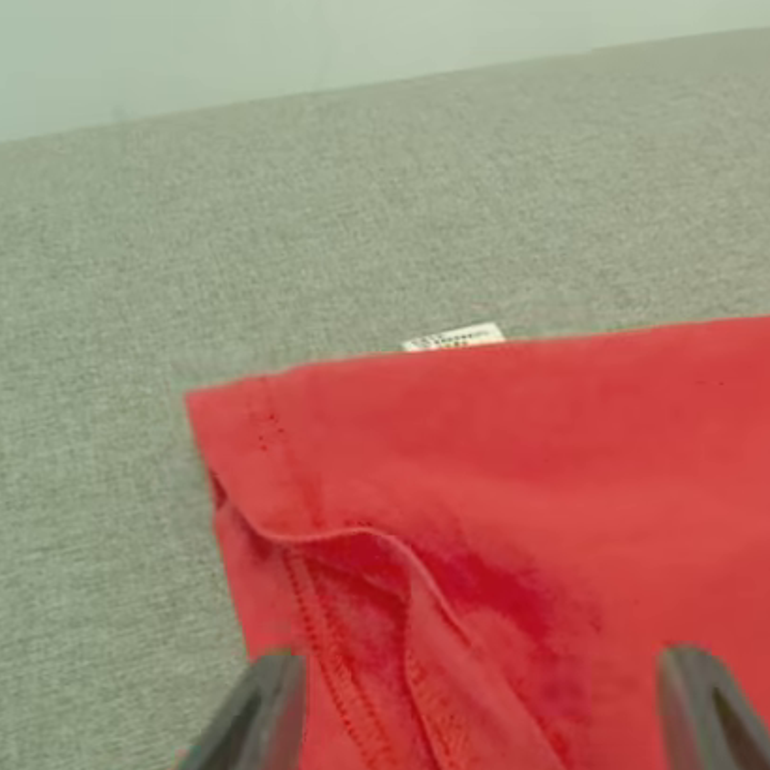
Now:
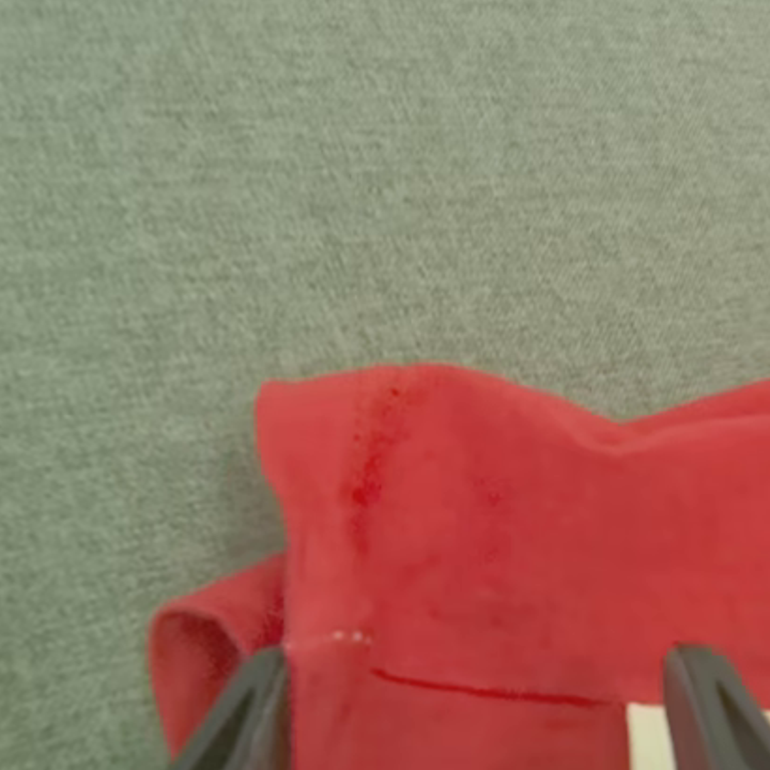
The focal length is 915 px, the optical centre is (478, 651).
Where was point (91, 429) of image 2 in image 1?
[125, 676]
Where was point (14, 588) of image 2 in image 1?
out of view
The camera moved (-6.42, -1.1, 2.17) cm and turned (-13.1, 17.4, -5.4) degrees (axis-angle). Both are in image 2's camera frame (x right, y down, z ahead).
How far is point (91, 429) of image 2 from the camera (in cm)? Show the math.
In image 1: (125, 676)
Lens distortion: small
Corrected for the turn = (125, 676) rotated by (13.1, -17.4, 5.4) degrees = (-257, 390)
Parallax in x = -257 − 91 = -348 px
Pixels from centre = -257 − 478 = -735 px
Depth = (focal length × move right − pixels from centre × move ahead) ÷ parallax = (915 × (-6.42) − (-735) × 2.17) ÷ (-348) = (-5874.3 − (-1594.95)) ÷ (-348) = -4279.35 ÷ (-348) = 12.3 cm
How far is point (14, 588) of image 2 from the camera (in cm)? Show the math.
In image 1: out of view, so can't triangulate
Estimated depth ≈ 11.5 cm
